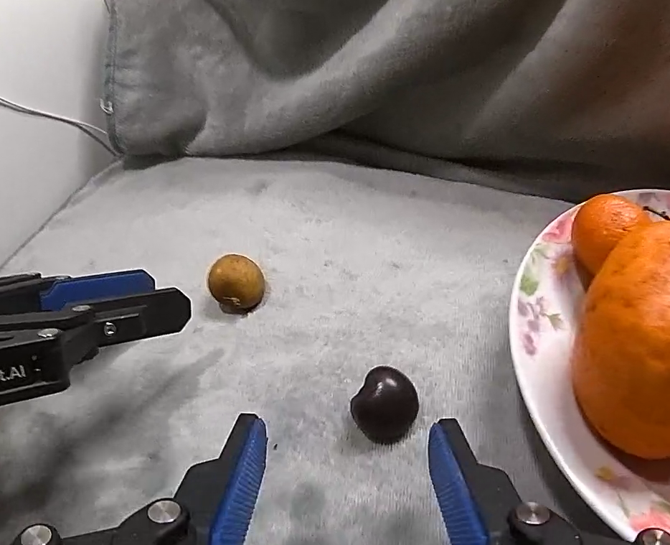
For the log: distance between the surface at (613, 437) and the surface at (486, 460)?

approximately 47 mm

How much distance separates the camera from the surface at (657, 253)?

approximately 95 mm

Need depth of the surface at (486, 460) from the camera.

approximately 136 mm

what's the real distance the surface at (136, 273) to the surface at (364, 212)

approximately 130 mm

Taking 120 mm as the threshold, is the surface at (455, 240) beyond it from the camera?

yes

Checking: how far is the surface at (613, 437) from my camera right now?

approximately 104 mm

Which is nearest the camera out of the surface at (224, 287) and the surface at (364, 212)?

the surface at (224, 287)

